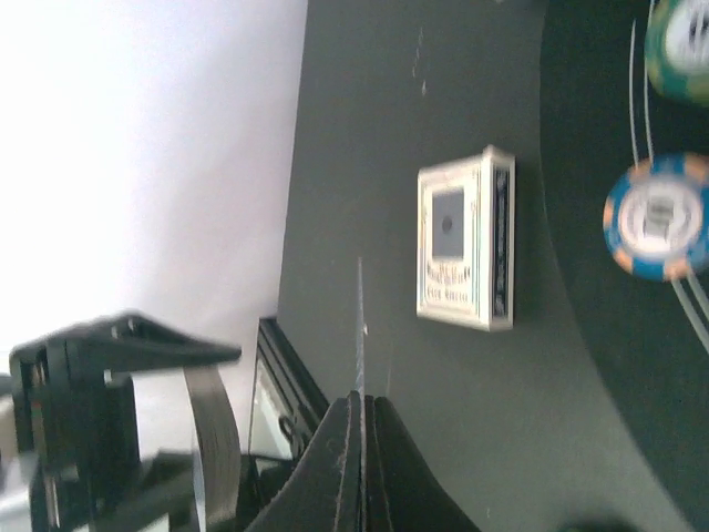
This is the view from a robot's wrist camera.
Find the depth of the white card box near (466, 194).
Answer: Depth: 23.7 cm.
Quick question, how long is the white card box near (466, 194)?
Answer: Somewhere around 9.2 cm.
